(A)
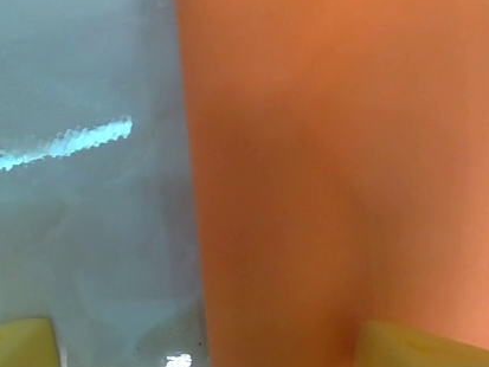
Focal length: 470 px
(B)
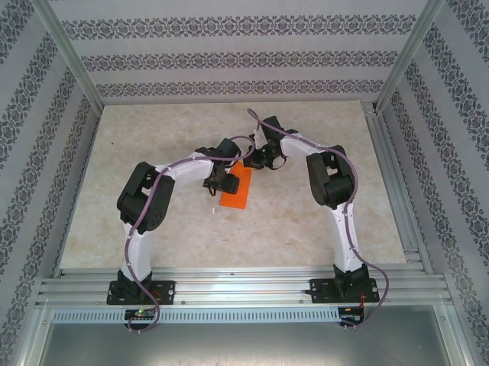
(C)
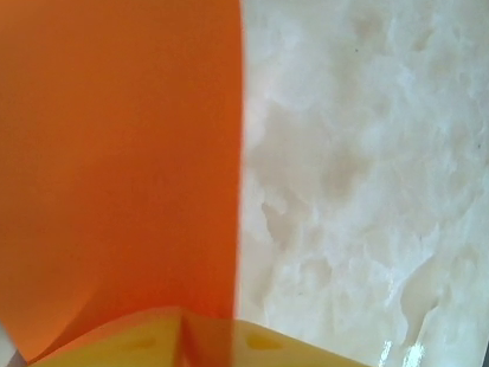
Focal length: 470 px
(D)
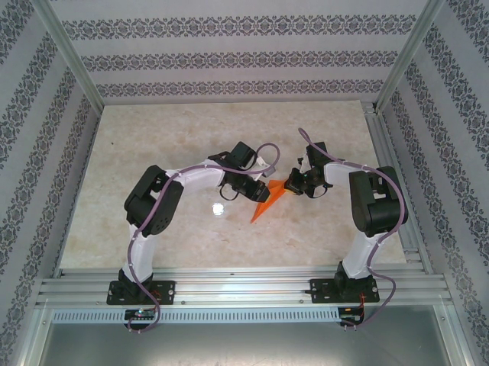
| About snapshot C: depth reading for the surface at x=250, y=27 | 16.5 cm. |
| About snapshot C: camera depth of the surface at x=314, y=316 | 18.2 cm. |
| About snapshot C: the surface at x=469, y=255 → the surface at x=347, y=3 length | 15.2 cm. |
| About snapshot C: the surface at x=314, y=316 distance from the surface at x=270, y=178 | 5.7 cm. |
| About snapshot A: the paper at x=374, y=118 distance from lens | 8.6 cm. |
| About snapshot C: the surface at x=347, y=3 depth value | 20.2 cm. |
